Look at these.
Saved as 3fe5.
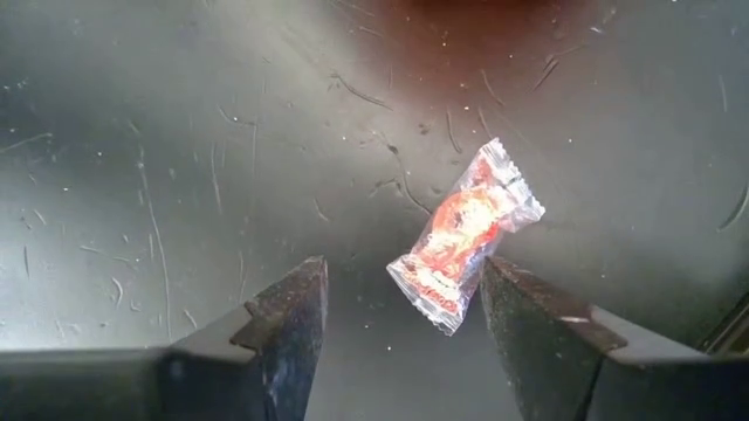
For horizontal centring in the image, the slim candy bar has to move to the left.
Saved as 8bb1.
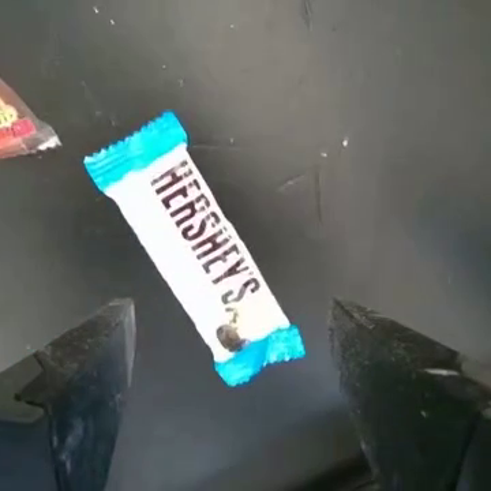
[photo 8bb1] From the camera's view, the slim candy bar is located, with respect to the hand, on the left.
